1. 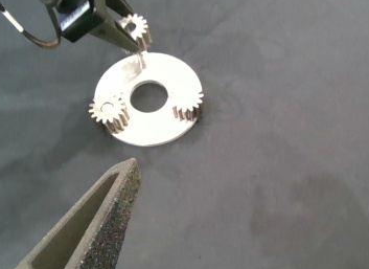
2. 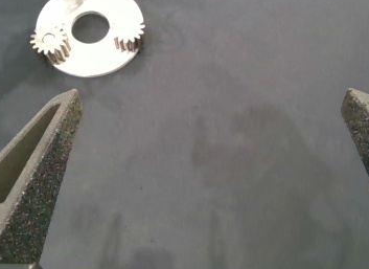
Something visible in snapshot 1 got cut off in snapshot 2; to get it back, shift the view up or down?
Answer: up
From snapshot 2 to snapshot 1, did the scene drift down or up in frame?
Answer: down
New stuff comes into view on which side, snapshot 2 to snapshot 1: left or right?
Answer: left
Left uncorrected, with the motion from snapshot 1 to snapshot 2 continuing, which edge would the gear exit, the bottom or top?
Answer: top
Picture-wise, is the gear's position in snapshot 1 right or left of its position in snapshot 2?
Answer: right
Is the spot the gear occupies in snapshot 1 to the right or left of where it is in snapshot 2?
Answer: right
